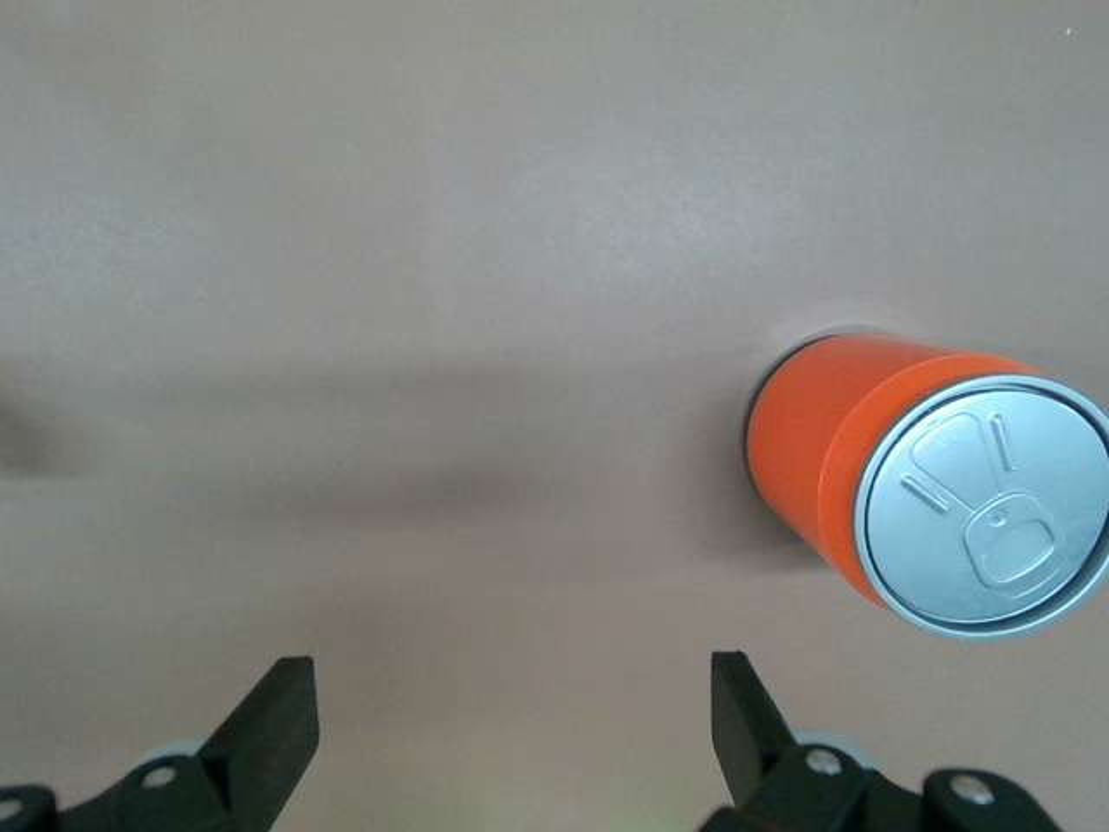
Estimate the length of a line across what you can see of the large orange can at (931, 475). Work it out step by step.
True size ≈ 16.8 cm
Edges: (905, 618), (955, 350)
Size in pixels = √((955 - 905)² + (618 - 350)²) = 273 px
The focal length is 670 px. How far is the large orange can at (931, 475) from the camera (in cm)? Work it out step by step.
Distance = focal length · true size / size in pixels = 670 · 16.8 / 273 = 41.2 cm
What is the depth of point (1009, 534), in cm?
39.6
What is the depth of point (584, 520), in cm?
60.8
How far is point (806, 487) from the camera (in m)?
0.453
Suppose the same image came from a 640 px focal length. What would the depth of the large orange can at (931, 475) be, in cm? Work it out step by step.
Distance = focal length · true size / size in pixels = 640 · 16.8 / 273 = 39.4 cm
